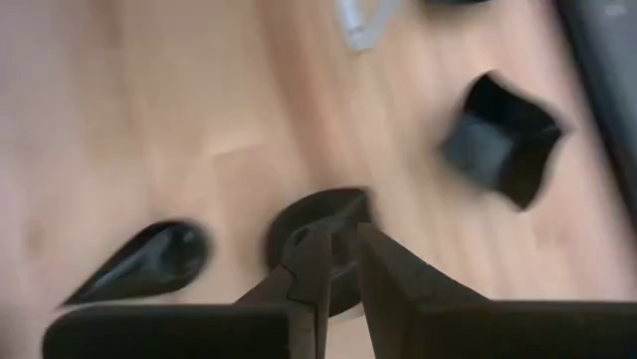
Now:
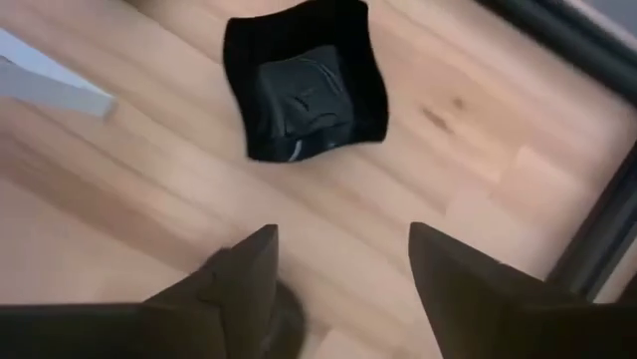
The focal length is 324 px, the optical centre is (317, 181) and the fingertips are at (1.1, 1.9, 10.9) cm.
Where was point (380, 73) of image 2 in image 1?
[540, 180]
